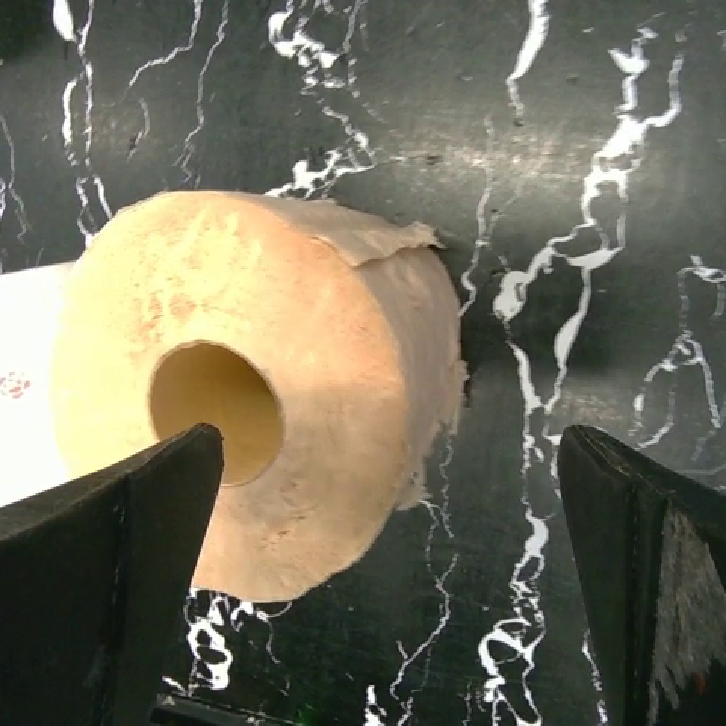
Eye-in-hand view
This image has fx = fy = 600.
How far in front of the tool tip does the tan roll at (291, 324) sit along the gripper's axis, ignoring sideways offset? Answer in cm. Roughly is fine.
2 centimetres
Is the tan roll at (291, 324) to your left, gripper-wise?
Yes
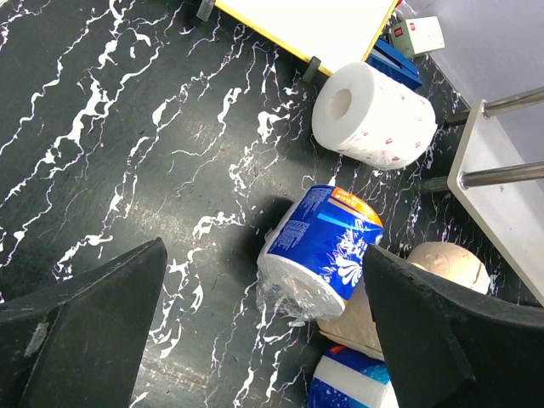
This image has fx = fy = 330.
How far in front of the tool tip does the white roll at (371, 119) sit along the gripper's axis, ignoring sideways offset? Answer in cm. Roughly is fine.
23 centimetres
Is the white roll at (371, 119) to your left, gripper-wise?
No
